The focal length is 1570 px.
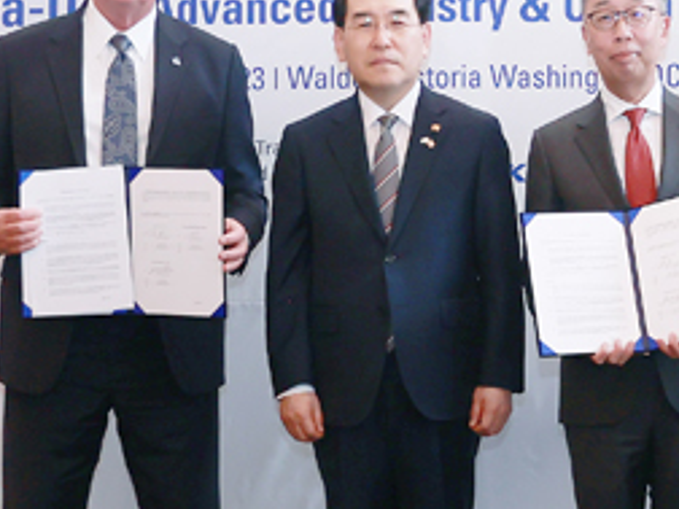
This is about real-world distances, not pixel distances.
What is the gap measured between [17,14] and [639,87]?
5.64 ft

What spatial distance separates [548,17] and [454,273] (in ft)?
3.32

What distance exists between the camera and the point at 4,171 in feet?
11.7

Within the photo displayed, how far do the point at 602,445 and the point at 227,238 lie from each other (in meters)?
0.90

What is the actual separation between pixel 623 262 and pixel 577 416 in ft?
1.12

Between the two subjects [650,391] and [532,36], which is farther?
[532,36]

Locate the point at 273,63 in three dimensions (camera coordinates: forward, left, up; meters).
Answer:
(4.10, 0.17, 0.49)

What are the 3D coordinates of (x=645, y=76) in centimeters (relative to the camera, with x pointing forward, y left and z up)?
(325, -64, 37)

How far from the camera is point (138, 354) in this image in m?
3.46

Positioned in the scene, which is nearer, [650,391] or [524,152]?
[650,391]

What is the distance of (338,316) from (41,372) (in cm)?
66

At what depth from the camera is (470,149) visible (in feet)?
11.0

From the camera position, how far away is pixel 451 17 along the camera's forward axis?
4.05 meters

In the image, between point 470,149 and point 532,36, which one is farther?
point 532,36

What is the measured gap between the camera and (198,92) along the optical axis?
3485 millimetres

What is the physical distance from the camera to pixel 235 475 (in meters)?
4.08

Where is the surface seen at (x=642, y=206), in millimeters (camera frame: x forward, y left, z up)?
(3217, -630, 101)

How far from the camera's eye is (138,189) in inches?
132

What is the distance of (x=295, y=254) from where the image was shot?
3.38 m

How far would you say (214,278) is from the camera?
3331 millimetres

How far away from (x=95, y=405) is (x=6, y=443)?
23 cm
